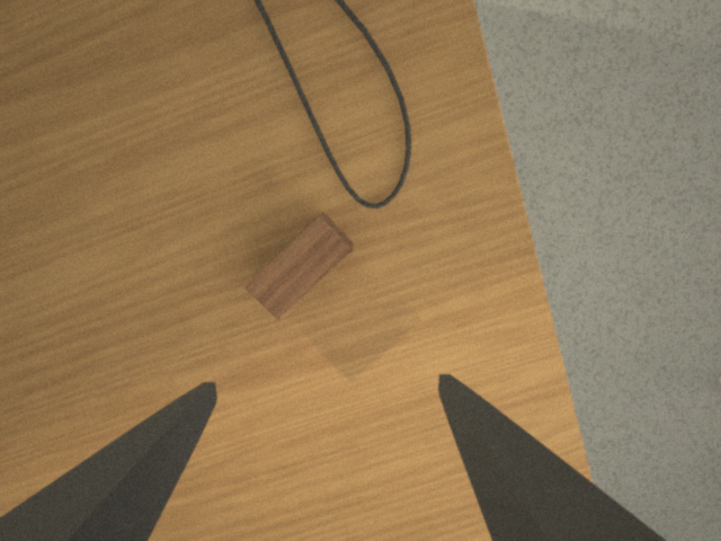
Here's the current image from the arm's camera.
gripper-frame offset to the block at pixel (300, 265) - 28 mm left, 23 mm up, 135 mm forward
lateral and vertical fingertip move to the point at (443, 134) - 85 mm right, 122 mm up
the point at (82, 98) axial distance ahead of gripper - 179 mm
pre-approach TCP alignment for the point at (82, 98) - 197 mm left, 148 mm up
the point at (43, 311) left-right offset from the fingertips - 260 mm left
